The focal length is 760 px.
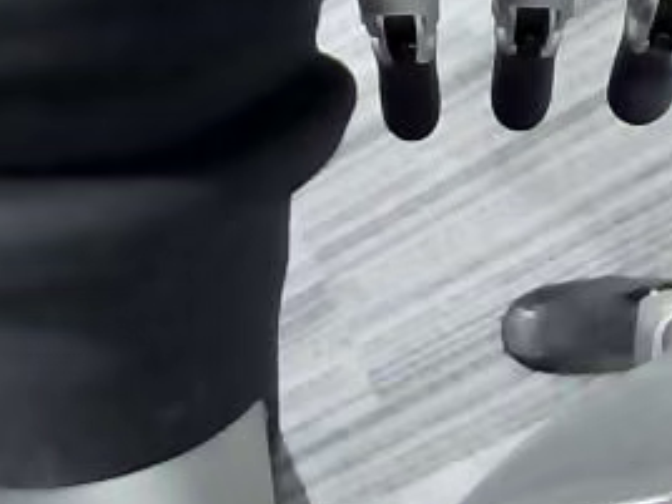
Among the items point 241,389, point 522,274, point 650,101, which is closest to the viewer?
point 241,389

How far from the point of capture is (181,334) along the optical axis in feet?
0.215

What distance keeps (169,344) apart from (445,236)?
513mm

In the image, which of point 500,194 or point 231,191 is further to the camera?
point 500,194

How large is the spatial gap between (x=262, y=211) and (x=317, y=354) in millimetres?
561

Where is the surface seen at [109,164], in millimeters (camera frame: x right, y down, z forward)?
(-15, -6, 56)

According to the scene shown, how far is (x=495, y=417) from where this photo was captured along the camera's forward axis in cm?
54.5

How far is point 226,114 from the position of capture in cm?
5.9

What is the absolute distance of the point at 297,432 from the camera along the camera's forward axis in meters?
0.625

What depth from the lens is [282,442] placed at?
0.631 meters

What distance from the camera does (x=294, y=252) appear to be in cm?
63.3

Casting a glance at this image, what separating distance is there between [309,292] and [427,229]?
0.113m

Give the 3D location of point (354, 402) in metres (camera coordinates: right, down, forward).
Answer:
(0.015, 0.118, 0.601)

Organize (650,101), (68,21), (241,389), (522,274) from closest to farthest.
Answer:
(68,21)
(241,389)
(650,101)
(522,274)

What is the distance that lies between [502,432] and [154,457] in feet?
1.652

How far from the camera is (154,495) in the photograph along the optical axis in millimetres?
71

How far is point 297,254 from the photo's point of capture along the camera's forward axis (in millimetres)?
632

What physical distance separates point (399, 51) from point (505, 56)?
26 mm

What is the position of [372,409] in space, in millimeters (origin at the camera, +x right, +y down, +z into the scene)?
(28, 123, 594)

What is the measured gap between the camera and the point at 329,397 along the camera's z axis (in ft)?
2.007

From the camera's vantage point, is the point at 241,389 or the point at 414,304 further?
the point at 414,304

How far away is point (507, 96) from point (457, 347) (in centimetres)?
40.4

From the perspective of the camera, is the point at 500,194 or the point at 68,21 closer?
the point at 68,21
